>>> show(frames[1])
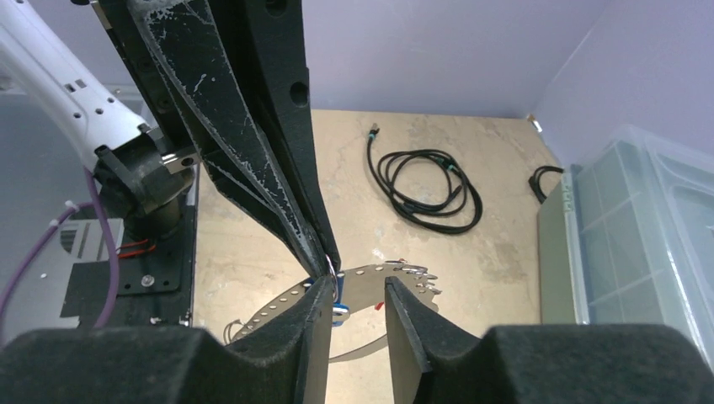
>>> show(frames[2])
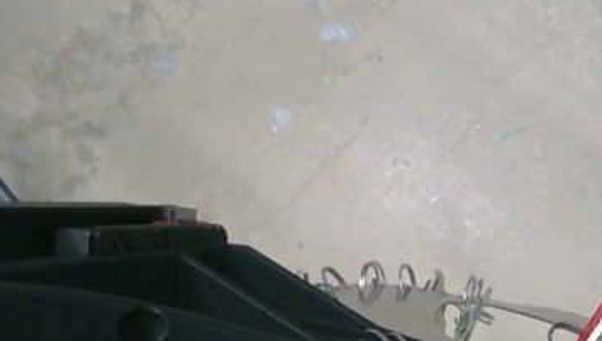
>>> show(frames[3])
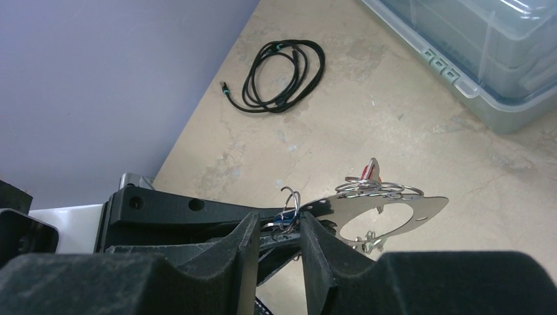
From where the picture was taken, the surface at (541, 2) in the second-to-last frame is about 0.464 m away.
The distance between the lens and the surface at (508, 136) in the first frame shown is 0.800 m.
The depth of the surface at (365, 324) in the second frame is 0.192 m.
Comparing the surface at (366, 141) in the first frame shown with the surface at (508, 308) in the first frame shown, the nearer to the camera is the surface at (508, 308) in the first frame shown.
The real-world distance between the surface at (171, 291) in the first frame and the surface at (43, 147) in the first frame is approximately 0.300 m.
